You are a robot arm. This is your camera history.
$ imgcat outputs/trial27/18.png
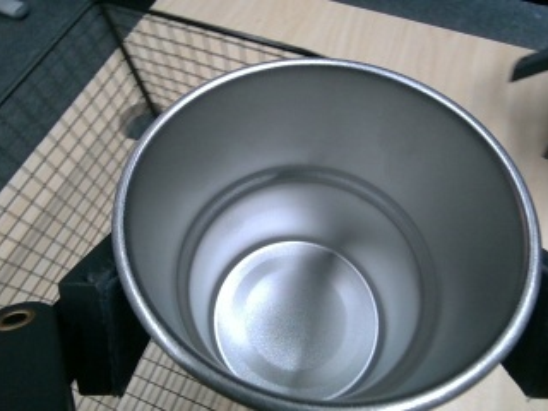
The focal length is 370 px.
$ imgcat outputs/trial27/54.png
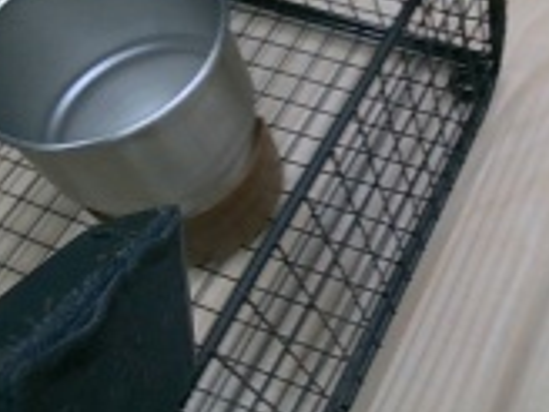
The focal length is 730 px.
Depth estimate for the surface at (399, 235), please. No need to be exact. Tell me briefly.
About 0.27 m from the camera.

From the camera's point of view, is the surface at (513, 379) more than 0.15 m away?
Yep

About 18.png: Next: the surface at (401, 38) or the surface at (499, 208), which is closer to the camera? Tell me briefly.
The surface at (499, 208), it seems.

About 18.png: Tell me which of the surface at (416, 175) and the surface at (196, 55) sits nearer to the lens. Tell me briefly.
That's the surface at (416, 175).

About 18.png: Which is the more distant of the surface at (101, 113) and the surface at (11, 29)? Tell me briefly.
I'd go with the surface at (11, 29).

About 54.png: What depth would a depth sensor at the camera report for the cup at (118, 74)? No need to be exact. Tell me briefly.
Its depth is about 0.28 m.

